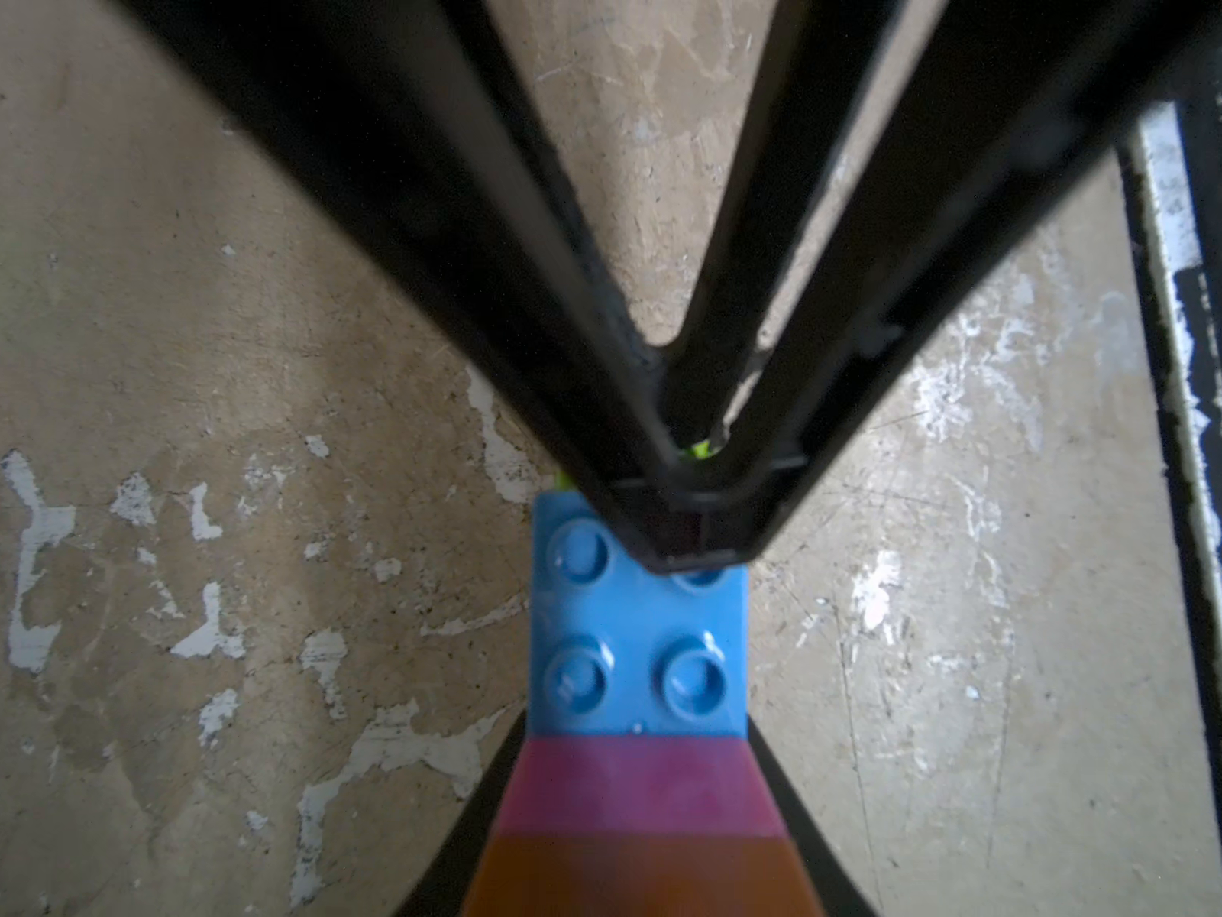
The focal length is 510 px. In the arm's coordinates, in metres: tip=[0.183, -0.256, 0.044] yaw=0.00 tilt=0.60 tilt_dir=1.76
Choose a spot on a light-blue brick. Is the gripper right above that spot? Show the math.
Light-blue brick: at (642, 636)
Spot straight below the gripper: (658, 676)
Offset right in the image ≈ 0.004 m
Offset up in the image ≈ 0.023 m
Image right, in the arm's axes = (cos(yaw), sin(yaw)) = (cos(0.00), sin(0.00)) = (1.000, 0.000)
Image up, in the arm's axes = (-sin(yaw), cos(yaw)) = (0.000, 1.000)
Move = offset right × image right + offset up × image up = 0.004 × (1.000, 0.000) + 0.023 × (0.000, 1.000) = (0.004, 0.023) m
Goal = tip + move = (0.183, -0.256) + (0.004, 0.023) = (0.187, -0.233) m
Distance to move = √(0.004² + 0.023²) = 0.023 m
Lined up (within 0.02 m)? 0.023 ≥ 0.02, so no
